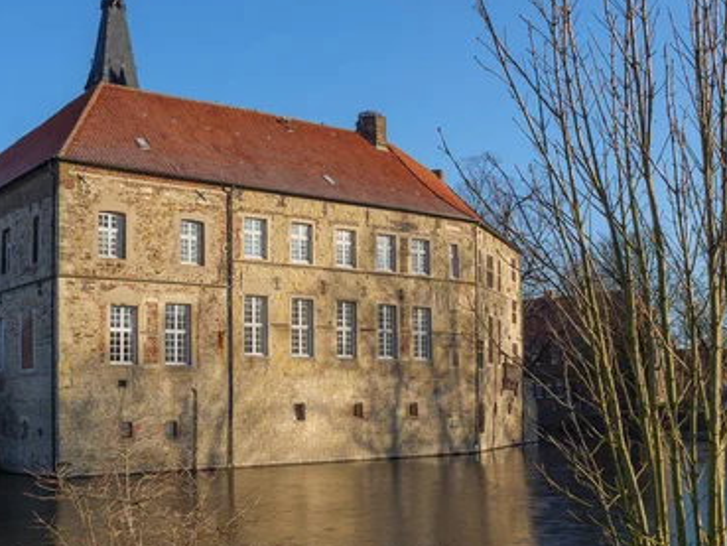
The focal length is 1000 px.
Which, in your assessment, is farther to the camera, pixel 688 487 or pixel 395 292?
pixel 395 292

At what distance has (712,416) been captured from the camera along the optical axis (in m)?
3.67

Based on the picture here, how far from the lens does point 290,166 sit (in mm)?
32984

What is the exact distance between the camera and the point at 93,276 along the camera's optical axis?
2699cm

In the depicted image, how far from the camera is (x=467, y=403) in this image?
35949 mm

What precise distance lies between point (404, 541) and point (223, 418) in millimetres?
14457

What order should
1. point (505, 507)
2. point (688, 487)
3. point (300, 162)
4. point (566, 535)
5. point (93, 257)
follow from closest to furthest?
point (688, 487) → point (566, 535) → point (505, 507) → point (93, 257) → point (300, 162)

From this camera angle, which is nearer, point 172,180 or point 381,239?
point 172,180

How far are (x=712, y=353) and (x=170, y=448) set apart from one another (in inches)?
1003

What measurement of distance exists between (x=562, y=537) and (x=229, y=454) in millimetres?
14801

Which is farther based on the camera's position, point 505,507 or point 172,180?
point 172,180

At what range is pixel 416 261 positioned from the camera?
35.0 meters

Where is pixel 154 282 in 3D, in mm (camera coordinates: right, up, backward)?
(-5918, -277, -28147)

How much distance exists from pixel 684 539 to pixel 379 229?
98.7 ft

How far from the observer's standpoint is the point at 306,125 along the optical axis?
36829 millimetres

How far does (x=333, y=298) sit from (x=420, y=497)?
11.6 meters

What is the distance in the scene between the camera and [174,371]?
1111 inches

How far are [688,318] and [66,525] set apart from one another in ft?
49.8

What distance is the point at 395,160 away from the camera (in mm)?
38522

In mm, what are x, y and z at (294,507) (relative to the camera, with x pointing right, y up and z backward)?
(-1365, -4625, -19698)

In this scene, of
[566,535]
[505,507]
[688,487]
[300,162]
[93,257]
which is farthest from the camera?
[300,162]

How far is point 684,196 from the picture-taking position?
12.2 feet

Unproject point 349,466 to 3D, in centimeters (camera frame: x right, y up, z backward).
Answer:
(-43, -584, -3032)
